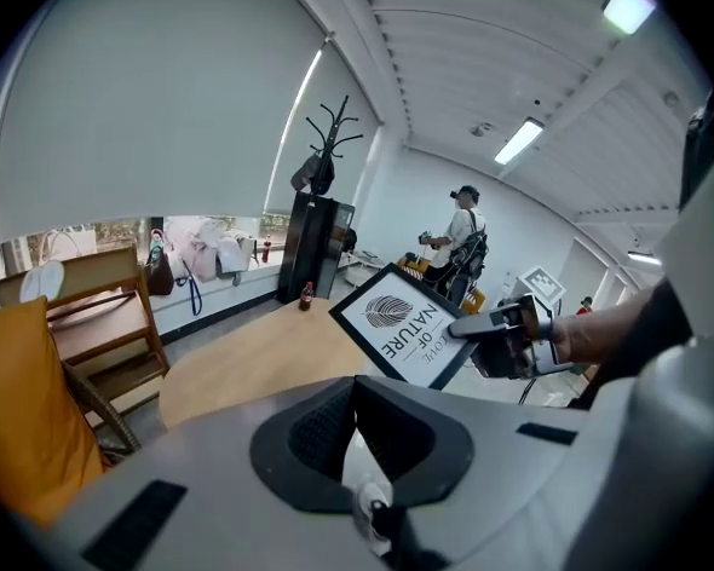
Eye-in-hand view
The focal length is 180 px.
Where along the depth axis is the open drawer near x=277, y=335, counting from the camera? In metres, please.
I'd need a view that shows the open drawer, and this one doesn't.

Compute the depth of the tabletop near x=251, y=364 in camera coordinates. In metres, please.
about 0.55 m

